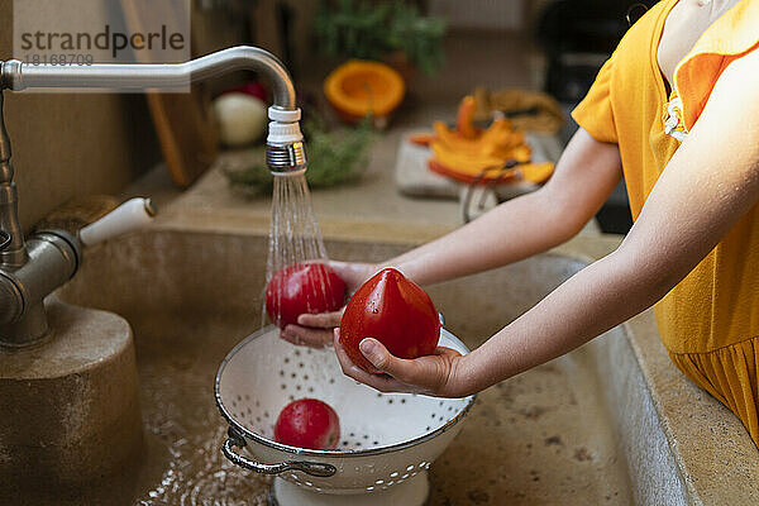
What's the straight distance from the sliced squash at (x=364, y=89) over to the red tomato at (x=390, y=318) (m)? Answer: Around 1.20 m, point to point.
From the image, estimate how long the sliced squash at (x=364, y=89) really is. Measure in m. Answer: Around 0.14 m long.
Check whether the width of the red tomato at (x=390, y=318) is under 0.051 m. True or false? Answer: False.
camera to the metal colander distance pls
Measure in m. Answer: The depth is 1.27 m.
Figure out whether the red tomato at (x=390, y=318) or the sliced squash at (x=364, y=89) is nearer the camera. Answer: That's the red tomato.
